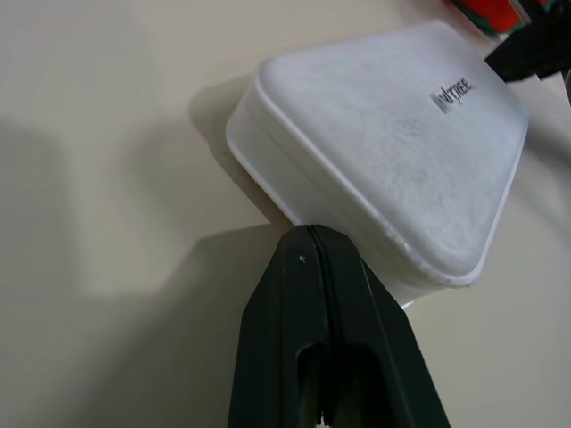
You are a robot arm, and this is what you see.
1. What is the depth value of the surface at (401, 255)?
83 mm.
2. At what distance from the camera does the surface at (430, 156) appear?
106 mm.
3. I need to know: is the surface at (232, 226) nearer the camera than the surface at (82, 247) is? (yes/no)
No.
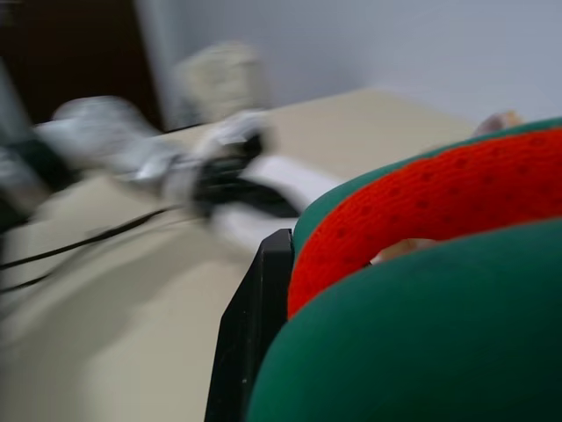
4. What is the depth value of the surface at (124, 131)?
327 mm.
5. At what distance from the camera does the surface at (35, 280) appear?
365 mm.
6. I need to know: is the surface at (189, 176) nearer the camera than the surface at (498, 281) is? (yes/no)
No.
